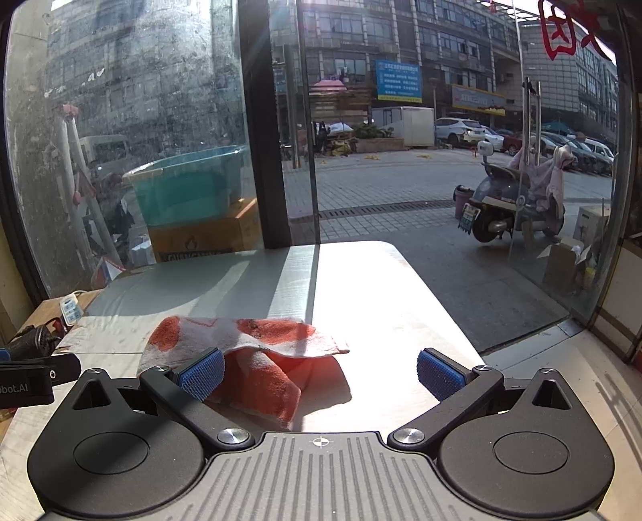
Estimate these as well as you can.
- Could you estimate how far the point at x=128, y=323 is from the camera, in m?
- About 0.431 m.
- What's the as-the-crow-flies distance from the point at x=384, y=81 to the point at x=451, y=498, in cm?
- Just about 620.3 cm.
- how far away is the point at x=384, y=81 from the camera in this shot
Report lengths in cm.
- It's 478.7 cm away.
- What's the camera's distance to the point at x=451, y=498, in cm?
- I'd say 3.8 cm.
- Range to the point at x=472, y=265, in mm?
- The depth is 2110 mm.
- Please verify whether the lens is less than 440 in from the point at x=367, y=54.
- yep
